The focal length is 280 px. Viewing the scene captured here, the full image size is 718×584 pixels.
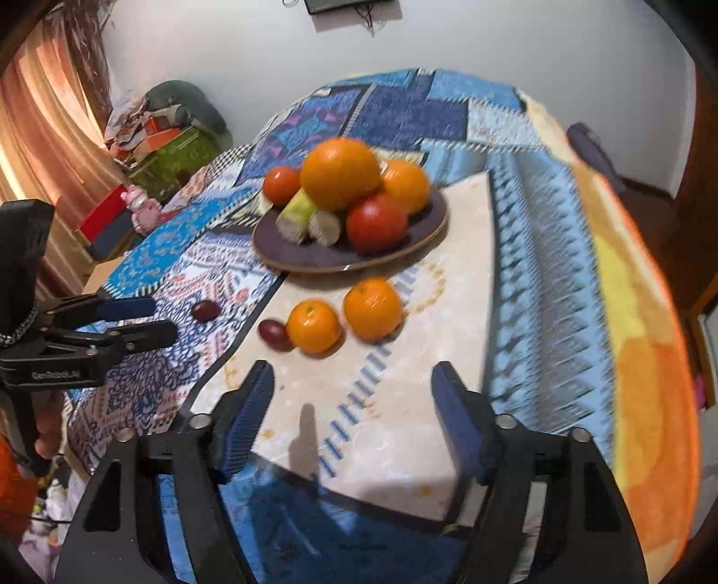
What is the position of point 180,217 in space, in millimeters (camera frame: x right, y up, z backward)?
(-296, 139, -401)

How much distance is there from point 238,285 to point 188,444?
0.610 feet

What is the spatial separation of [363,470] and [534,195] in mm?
241

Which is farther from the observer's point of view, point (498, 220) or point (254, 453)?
point (498, 220)

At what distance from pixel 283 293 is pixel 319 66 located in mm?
1375

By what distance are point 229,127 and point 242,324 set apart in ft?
5.463

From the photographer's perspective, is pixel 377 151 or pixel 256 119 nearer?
pixel 377 151

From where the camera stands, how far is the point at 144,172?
3.678ft

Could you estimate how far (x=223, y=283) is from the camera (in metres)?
0.239

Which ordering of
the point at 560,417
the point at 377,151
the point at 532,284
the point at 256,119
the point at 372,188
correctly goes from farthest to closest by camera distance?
the point at 256,119
the point at 377,151
the point at 372,188
the point at 532,284
the point at 560,417

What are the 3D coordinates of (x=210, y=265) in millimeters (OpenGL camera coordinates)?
(-150, 34, -269)

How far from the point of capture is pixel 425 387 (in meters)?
0.142

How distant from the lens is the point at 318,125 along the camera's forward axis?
45.3cm

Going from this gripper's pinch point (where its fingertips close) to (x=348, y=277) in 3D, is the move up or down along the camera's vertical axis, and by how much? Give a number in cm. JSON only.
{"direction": "up", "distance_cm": 5.2}

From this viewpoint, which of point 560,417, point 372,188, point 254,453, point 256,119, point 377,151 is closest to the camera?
point 560,417

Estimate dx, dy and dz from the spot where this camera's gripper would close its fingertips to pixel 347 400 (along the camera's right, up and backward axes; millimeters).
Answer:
(-3, -21, -19)

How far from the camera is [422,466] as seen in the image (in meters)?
0.112

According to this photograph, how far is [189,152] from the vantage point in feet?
3.966

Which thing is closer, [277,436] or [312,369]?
[277,436]

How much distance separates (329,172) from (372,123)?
1.037 feet

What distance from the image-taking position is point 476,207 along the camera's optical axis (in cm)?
21.9

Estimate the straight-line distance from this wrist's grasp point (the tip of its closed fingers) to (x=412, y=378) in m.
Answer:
0.039

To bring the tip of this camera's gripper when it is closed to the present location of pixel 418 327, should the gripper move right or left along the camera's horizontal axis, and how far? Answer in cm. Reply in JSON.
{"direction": "right", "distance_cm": 4.1}

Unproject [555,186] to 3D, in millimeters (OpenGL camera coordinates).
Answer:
(179, 97, -179)

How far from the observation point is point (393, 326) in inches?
6.39

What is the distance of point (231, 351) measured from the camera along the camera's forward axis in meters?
0.184

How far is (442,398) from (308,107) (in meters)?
0.615
